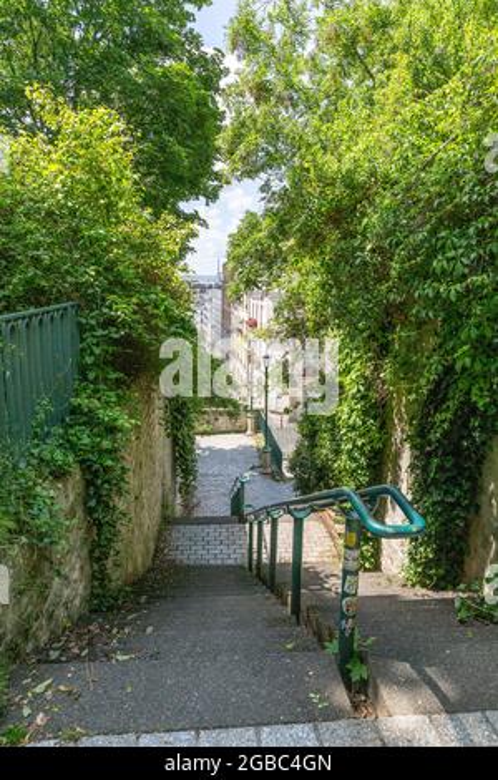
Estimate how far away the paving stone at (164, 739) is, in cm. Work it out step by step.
Endpoints: (138, 740), (196, 738)
Real span ≈ 21.9 cm
Span in pixels = √((196 - 138)² + (740 - 738)²) = 58 px
Focal length ≈ 490 px
Distance from the camera = focal length · real span / span in pixels = 490 · 21.9 / 58 = 185.0 cm
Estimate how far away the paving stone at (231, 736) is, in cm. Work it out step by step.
Endpoints: (198, 740), (257, 736)
Real span ≈ 22.4 cm
Span in pixels = √((257 - 198)² + (740 - 736)²) = 59 px
Distance from the camera = focal length · real span / span in pixels = 490 · 22.4 / 59 = 186.0 cm
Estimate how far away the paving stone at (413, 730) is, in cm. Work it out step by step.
Endpoints: (379, 732), (435, 730)
Real span ≈ 21.1 cm
Span in pixels = √((435 - 379)² + (732 - 730)²) = 56 px
Distance from the camera = focal length · real span / span in pixels = 490 · 21.1 / 56 = 184.6 cm
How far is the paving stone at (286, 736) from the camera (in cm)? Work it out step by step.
Endpoints: (259, 735), (316, 735)
Real span ≈ 21.2 cm
Span in pixels = 316 - 259 = 57 px
Distance from the camera = focal length · real span / span in pixels = 490 · 21.2 / 57 = 182.2 cm
